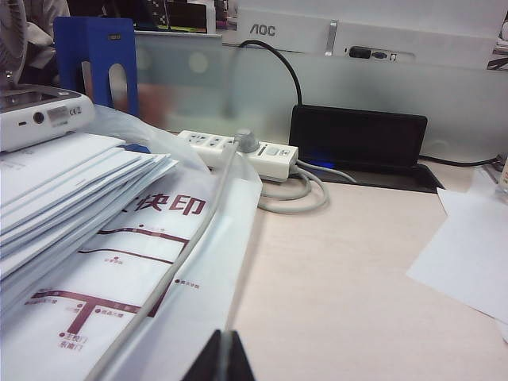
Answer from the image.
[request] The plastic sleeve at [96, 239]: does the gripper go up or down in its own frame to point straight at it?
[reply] Down.
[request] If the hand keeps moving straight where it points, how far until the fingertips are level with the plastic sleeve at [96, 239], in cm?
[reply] 21.1 centimetres.
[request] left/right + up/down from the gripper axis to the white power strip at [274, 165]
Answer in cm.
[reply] 2.5 centimetres to the right, then 13.8 centimetres down.
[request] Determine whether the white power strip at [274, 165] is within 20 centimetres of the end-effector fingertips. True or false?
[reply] False.
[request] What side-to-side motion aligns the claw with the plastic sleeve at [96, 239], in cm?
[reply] 14.8 centimetres to the left.
